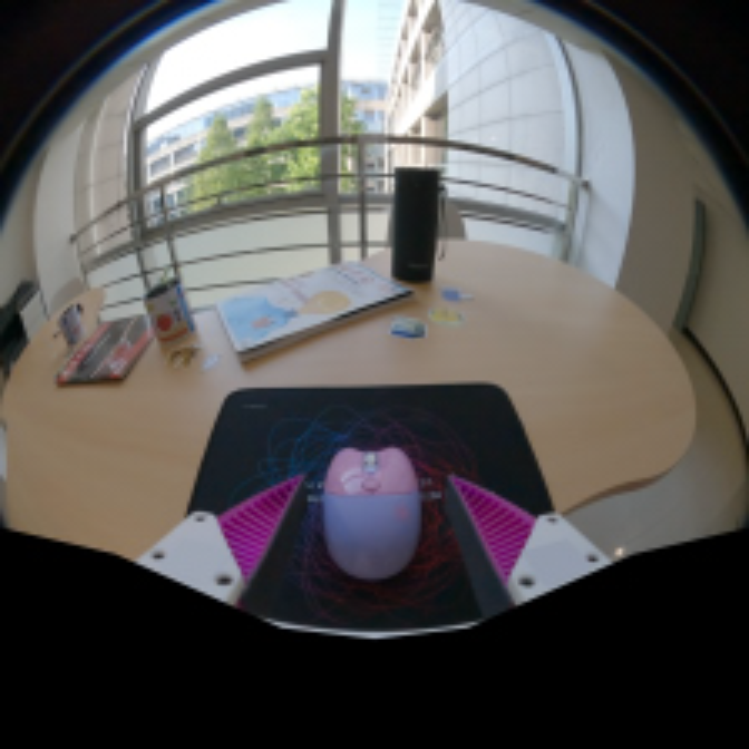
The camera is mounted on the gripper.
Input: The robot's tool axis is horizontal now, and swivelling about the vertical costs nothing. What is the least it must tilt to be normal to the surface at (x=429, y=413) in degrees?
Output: 89 deg.
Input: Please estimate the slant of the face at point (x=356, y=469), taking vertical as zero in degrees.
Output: 70 deg.
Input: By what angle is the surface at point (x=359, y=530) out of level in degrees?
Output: 21 deg.
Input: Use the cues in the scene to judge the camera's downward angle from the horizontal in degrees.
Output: 41 deg.
